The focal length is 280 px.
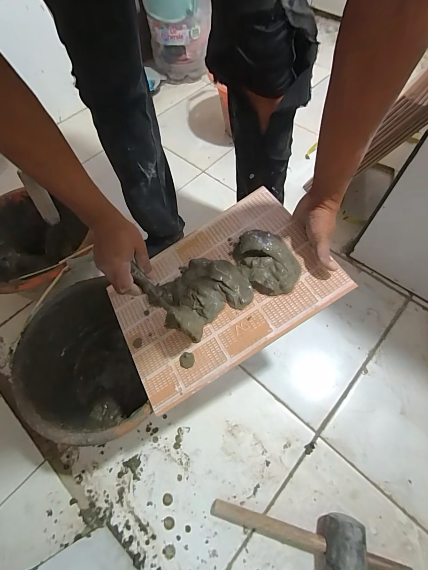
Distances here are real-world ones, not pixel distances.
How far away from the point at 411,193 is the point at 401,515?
0.61m

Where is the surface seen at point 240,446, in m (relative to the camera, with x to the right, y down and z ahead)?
(0.052, 0.319, 0.564)

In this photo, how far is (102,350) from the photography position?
62.1 centimetres

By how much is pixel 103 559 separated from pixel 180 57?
1.51 m

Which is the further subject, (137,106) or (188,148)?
(188,148)

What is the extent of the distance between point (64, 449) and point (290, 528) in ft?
1.48

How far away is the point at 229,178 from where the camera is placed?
3.064 ft

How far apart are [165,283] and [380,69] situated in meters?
0.39

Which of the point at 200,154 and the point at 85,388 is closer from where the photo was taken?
the point at 85,388

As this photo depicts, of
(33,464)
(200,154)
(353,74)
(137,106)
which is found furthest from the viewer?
(200,154)

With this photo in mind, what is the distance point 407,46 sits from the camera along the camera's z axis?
0.819 feet

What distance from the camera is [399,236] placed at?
66.0 cm

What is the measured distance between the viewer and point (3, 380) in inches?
25.27

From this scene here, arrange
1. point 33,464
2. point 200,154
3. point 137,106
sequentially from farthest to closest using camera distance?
point 200,154 > point 33,464 > point 137,106

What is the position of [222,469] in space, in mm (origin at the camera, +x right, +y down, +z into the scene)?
(16, 353, 544)

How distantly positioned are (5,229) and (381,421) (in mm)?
949

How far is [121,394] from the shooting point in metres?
0.57

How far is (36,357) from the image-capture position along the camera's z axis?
0.50m

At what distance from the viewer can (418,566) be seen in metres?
0.47

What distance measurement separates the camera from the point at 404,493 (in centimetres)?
52.0

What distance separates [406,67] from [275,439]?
595mm

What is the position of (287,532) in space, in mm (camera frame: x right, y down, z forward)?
(124, 420, 481)

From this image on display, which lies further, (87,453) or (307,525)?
(87,453)
